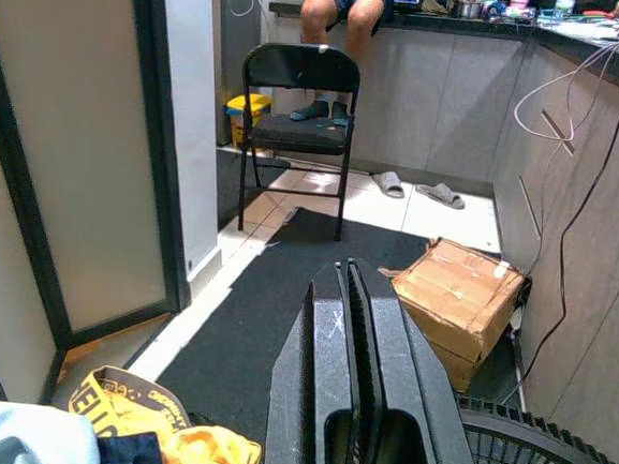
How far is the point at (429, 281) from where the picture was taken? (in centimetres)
~110.2 cm.
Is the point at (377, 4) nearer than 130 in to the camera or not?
Yes.
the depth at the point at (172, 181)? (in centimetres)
~104.0 cm.
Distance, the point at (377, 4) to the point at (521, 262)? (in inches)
~39.4 in.
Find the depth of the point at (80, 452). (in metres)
~0.261 m.
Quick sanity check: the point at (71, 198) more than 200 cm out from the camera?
No.
